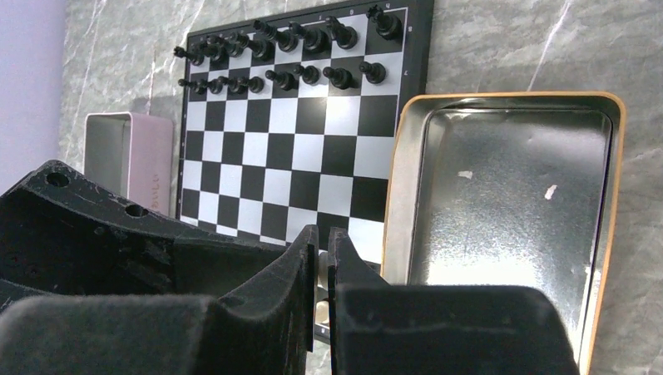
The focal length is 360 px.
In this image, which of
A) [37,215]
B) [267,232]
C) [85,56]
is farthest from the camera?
[85,56]

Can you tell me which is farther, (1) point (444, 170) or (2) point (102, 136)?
(2) point (102, 136)

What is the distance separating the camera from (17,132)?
0.61 metres

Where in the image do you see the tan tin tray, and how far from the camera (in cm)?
(515,199), 23.5 cm

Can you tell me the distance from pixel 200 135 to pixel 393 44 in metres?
0.23

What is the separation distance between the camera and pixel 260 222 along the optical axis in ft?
1.13

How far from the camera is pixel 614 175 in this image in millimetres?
191

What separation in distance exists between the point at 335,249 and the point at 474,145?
17.2 cm

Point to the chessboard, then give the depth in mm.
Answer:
(315, 170), 309 mm

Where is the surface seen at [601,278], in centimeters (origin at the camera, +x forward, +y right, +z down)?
(19.1, 14.8, 4.9)

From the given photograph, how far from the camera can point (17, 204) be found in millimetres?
144

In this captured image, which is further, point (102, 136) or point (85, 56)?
point (85, 56)

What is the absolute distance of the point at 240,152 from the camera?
0.36 metres

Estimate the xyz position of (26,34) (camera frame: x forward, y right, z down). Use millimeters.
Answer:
(608, -508, -254)

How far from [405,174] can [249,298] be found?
0.18 m

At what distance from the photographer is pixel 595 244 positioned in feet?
0.69

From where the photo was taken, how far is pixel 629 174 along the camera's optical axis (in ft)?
0.67

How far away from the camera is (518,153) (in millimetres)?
234

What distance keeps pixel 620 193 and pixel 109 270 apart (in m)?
0.28
